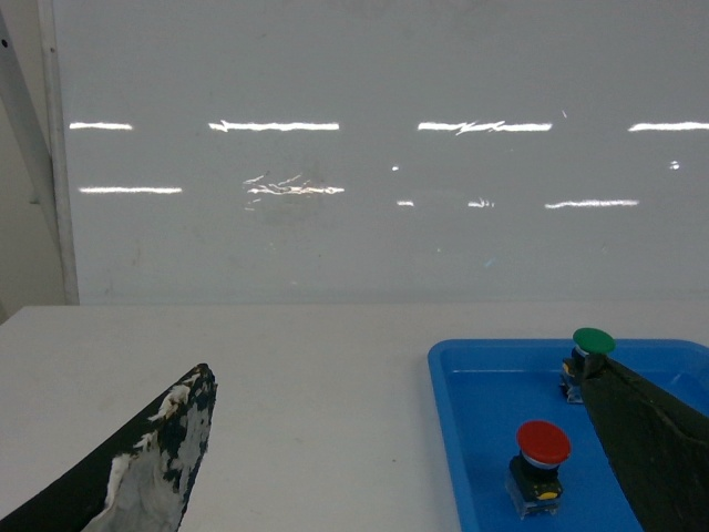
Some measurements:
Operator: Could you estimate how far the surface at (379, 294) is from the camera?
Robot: 66.8 cm
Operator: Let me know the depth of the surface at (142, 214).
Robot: 63.5 cm
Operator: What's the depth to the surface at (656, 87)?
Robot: 61.0 cm
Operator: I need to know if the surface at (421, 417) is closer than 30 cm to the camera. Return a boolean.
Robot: false
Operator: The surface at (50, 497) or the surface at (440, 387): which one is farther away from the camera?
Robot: the surface at (440, 387)
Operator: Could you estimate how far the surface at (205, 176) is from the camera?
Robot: 62.5 cm
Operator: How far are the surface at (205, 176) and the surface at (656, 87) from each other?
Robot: 63.3 cm
